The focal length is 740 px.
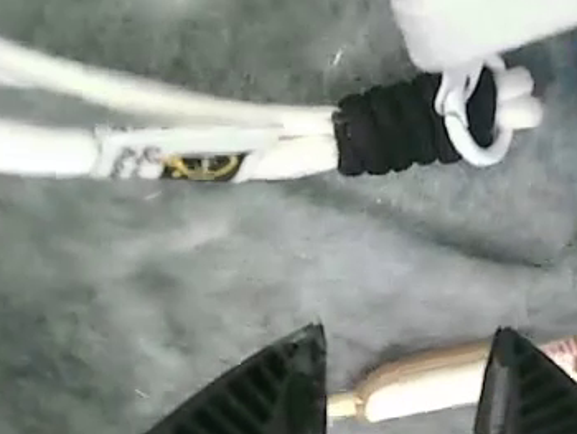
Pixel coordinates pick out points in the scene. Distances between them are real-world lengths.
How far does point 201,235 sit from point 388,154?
50 millimetres

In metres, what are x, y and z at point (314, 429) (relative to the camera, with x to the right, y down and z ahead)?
(0.004, 0.036, 0.126)

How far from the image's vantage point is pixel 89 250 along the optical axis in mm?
175

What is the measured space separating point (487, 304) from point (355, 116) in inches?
2.42

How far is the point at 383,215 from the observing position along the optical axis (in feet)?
0.542

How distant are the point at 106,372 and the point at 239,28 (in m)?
0.095

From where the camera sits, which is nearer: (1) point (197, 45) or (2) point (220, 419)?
(2) point (220, 419)

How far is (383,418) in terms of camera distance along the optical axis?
183 millimetres

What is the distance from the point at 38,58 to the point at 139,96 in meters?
0.019

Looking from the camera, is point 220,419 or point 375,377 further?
point 375,377

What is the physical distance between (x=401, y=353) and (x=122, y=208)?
75 millimetres

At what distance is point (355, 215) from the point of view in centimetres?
16.6

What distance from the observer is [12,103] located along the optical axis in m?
0.158

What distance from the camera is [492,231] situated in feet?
0.543

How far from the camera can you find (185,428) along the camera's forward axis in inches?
4.14

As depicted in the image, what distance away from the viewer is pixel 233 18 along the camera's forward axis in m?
0.146

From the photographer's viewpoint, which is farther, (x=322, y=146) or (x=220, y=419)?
(x=322, y=146)

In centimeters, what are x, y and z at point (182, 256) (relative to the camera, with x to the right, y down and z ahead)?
(-2.4, 0.9, 17.4)

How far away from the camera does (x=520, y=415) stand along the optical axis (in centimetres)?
10.4

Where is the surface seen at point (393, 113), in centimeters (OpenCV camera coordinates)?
(2.0, -2.0, 14.1)
